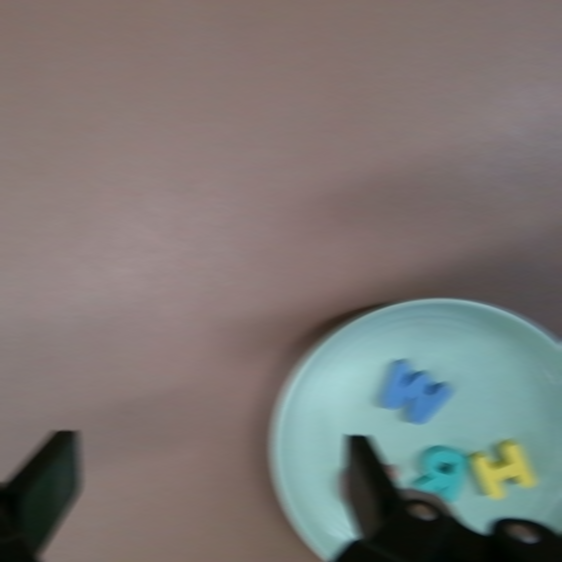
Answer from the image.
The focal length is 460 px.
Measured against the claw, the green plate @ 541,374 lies right.
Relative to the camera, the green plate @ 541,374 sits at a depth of 281 mm.
